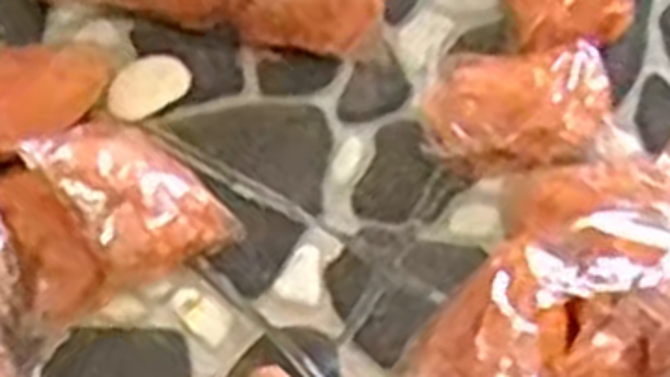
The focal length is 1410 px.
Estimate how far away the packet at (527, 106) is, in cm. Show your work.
Edges: (421, 120), (611, 99)
Physical size: about 8.3 cm
Size in pixels = sqrt((611 - 421)^2 + (120 - 99)^2) = 191 px
Distance from the camera = focal length * physical size / size in pixels = 1410 * 8.3 / 191 = 61.3 cm
